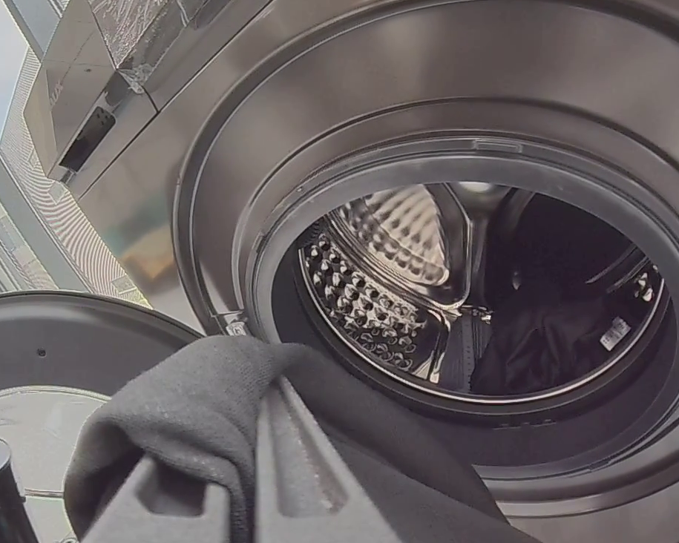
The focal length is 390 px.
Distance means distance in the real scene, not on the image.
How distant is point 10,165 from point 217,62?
258.4cm

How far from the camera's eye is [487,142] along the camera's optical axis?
0.172m

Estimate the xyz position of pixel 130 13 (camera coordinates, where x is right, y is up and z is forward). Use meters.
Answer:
(-0.118, 0.149, 0.168)

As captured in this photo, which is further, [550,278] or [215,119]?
[550,278]

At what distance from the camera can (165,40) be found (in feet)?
0.576

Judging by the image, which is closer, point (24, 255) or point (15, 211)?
point (15, 211)

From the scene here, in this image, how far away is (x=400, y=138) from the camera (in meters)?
0.188

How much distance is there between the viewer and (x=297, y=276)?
37.1cm

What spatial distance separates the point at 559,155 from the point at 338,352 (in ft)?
0.964

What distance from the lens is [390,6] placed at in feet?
0.460

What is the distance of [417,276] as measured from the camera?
24.60 inches

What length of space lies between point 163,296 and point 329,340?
176 millimetres

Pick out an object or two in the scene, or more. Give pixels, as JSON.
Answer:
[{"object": "pinched cloth", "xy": [188, 403]}]

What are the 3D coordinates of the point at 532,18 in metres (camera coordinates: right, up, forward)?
(0.083, 0.092, 0.130)

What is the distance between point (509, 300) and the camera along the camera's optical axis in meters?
0.494

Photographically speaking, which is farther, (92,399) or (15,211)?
(15,211)

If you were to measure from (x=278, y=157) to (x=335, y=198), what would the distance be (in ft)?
0.141

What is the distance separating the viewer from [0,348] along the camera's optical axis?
0.261 meters
